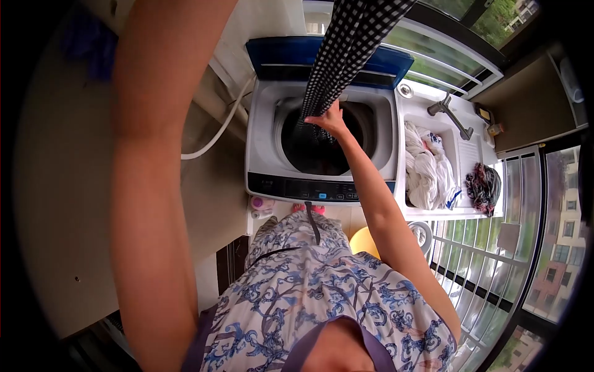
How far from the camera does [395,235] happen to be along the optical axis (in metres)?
0.303

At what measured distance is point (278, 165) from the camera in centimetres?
64.8

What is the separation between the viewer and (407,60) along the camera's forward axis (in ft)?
1.460

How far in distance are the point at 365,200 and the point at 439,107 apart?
2.018ft

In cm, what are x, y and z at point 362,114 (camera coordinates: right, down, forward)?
(25.8, -27.7, 76.3)

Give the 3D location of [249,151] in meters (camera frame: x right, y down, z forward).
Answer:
(-0.180, -0.094, 0.624)

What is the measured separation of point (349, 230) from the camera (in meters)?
1.462

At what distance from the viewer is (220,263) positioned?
56.88 inches

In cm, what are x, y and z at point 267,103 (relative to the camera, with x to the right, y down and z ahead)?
(-12.8, -27.0, 63.7)

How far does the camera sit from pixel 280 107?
78.4 centimetres

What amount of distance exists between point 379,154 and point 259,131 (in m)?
0.426

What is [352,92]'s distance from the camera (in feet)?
2.117

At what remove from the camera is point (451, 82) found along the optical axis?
0.741 metres

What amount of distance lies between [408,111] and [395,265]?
732 mm

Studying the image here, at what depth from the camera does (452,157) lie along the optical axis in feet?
2.448
